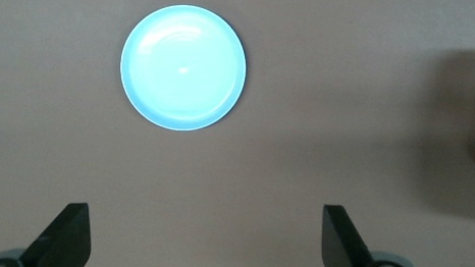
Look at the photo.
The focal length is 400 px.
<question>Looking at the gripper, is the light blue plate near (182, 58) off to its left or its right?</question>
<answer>left</answer>
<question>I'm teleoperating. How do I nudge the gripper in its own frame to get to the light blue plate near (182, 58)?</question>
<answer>left 0.062 m, up 0.053 m, forward 0.437 m</answer>
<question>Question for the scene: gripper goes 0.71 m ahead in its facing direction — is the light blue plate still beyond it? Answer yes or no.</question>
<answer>no</answer>
